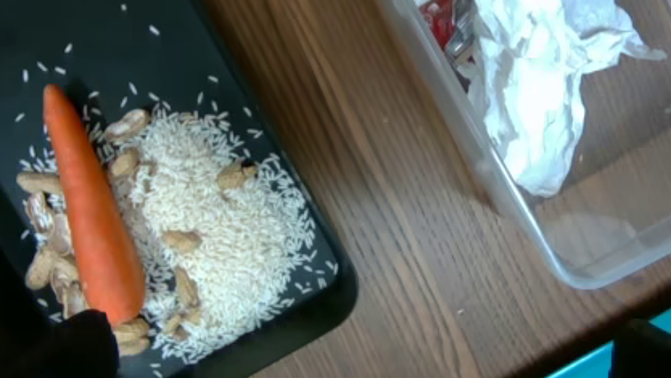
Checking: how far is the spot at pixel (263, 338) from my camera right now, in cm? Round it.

32

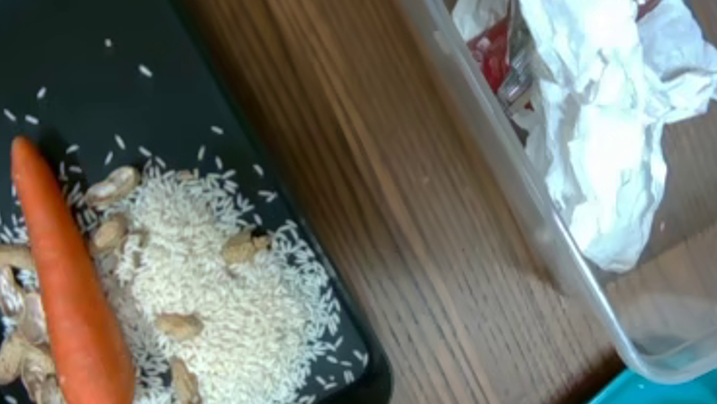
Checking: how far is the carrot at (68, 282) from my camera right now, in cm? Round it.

29

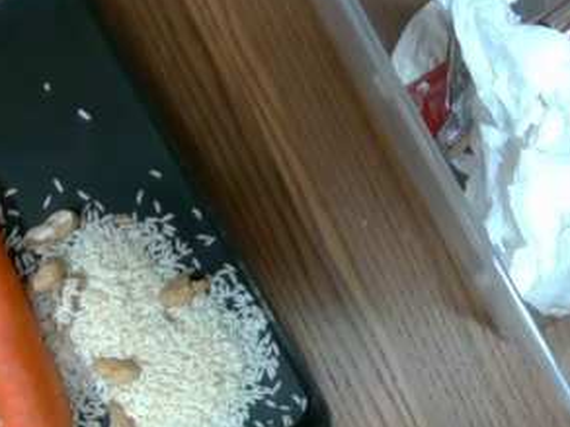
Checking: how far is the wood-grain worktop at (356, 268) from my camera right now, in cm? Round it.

31

